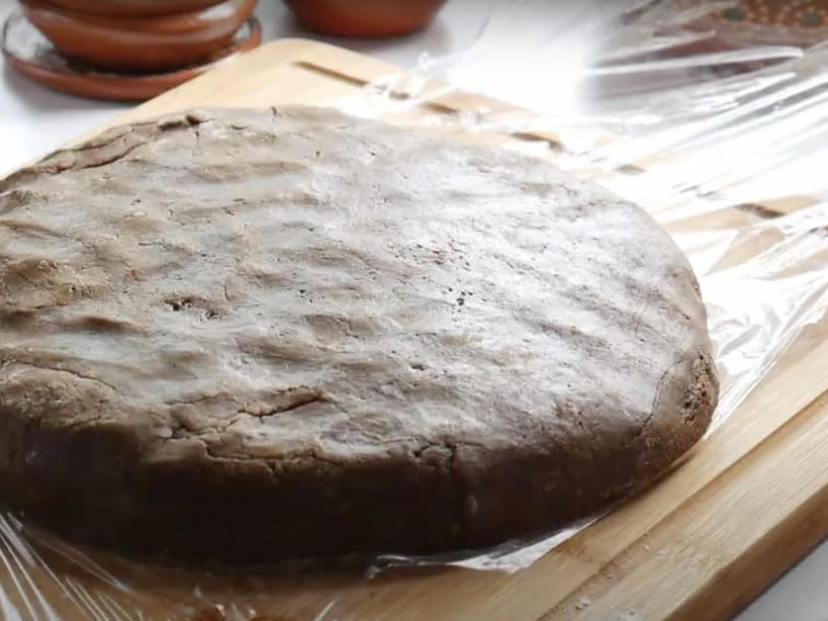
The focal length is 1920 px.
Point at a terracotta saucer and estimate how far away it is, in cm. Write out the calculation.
Location: (102, 82)
Edges: (4, 58), (258, 44)
Apparent size = sqrt((258 - 4)**2 + (58 - 44)**2) = 254 px
True size ~ 13.3 cm
Distance from the camera = focal length * true size / apparent size = 1920 * 13.3 / 254 = 100.5 cm
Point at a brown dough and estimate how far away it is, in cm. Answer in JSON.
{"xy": [306, 338], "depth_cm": 67.2}
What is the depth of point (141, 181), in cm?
75.9
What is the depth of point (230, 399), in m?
0.650
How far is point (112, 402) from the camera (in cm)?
65.1
